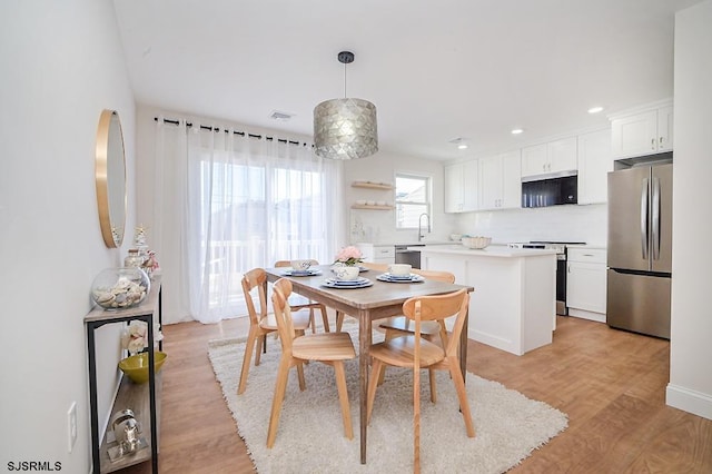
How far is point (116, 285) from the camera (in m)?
1.434
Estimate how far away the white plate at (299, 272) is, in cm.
252.7
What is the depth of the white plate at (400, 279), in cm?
218.9
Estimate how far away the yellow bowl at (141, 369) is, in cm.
209.8
